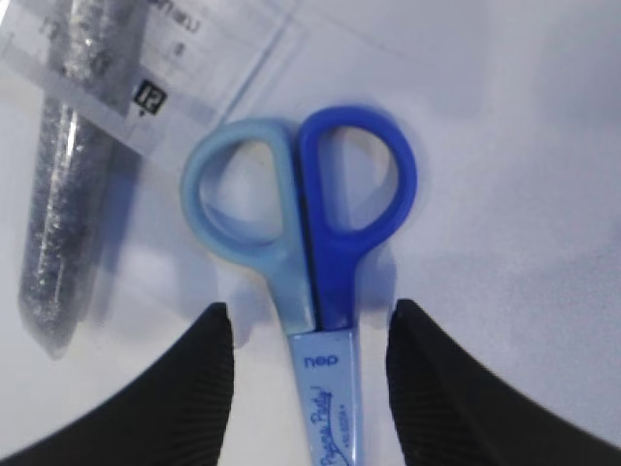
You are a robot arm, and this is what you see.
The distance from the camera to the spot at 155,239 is 11.8 cm.
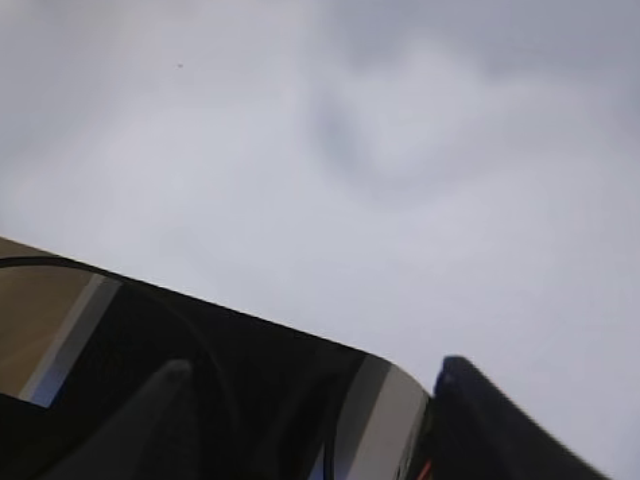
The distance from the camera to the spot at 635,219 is 25.5 cm.
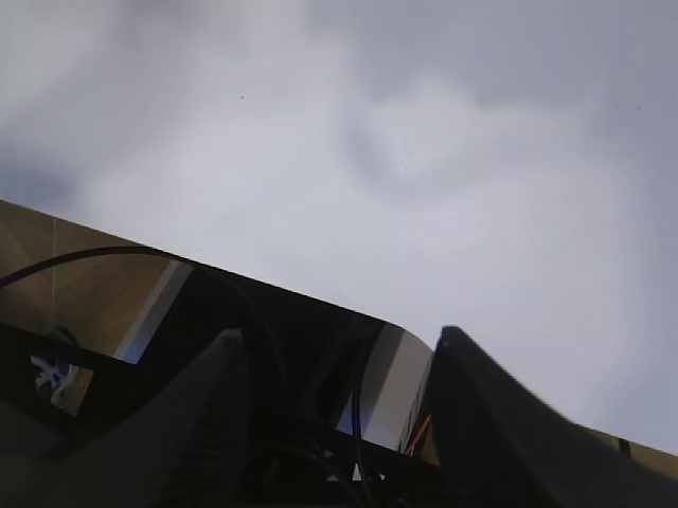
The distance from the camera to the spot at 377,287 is 29.4 cm.
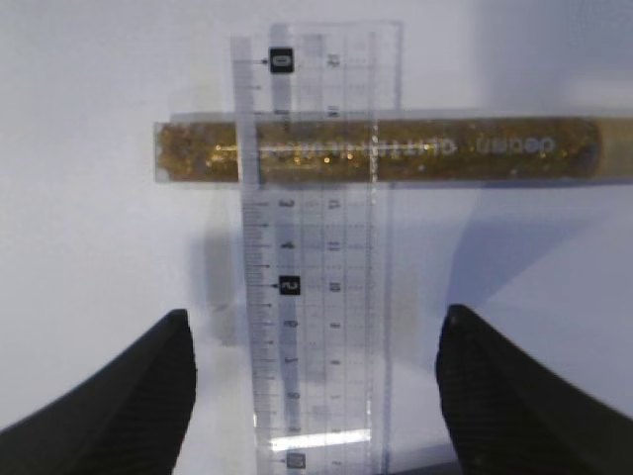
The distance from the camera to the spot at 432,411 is 14.0 cm.
